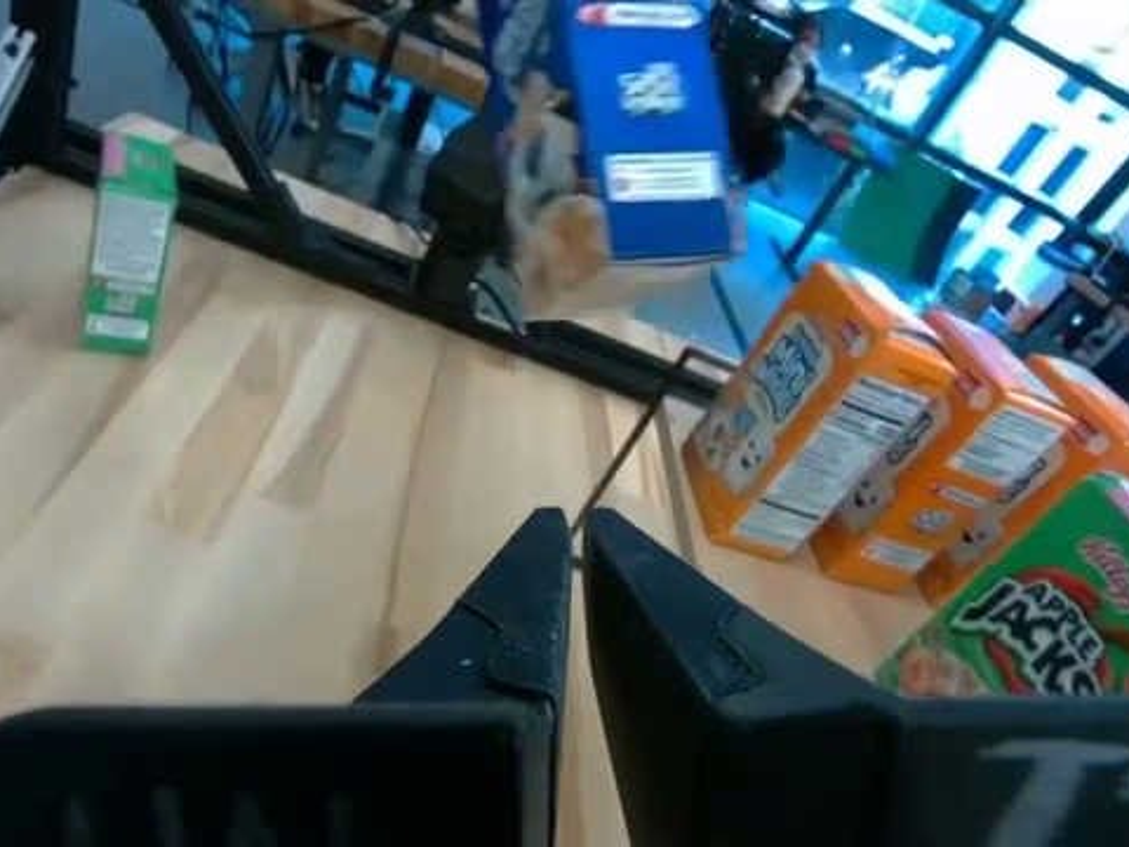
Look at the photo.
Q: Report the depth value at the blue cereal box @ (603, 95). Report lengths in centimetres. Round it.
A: 21 centimetres
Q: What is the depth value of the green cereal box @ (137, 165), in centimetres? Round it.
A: 46 centimetres
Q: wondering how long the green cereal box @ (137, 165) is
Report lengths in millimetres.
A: 134 millimetres
